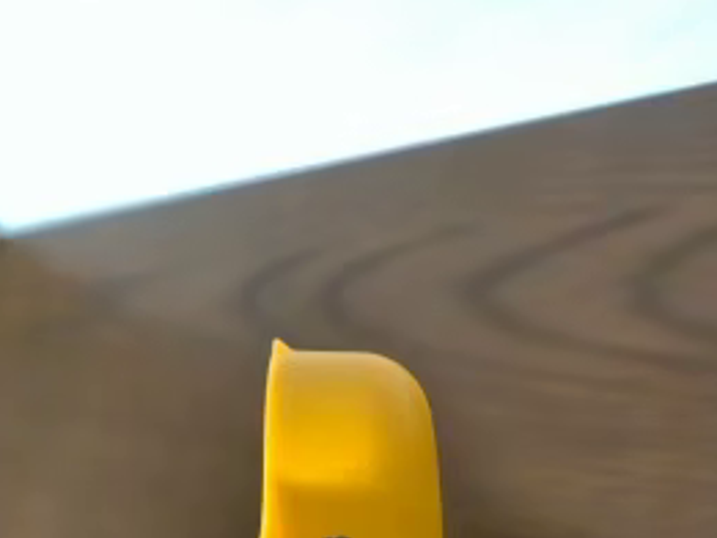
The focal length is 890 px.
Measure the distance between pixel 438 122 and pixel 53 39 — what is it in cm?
25.8

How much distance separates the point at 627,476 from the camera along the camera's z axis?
37.5cm

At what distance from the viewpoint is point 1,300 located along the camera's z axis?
3.067ft

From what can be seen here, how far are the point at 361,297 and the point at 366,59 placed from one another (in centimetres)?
13.7

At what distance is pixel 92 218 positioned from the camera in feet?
2.851

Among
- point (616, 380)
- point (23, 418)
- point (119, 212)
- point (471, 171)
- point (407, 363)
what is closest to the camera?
point (616, 380)

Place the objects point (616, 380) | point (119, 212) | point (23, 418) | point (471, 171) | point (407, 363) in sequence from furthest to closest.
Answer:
1. point (119, 212)
2. point (23, 418)
3. point (471, 171)
4. point (407, 363)
5. point (616, 380)

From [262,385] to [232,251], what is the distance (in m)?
0.136

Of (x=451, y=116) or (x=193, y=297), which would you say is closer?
(x=451, y=116)

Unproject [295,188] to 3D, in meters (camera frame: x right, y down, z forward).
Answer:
(-0.047, -0.057, 0.643)

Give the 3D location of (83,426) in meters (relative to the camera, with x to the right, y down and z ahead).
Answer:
(-0.221, 0.127, 0.690)

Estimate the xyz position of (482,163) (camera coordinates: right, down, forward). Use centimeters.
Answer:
(6.8, -5.9, 52.6)

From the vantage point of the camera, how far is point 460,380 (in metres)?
0.459

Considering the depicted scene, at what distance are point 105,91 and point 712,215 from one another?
41.0 cm

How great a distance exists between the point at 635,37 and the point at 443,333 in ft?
0.552

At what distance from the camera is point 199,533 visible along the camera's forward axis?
0.531m

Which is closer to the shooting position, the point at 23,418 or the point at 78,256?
the point at 23,418

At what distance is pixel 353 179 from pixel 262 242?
0.087 meters

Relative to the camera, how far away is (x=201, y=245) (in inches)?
27.47

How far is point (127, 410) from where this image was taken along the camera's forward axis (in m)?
0.656

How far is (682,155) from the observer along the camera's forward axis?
436mm

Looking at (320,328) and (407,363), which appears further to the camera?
(320,328)

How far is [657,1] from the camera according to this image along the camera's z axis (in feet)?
1.338
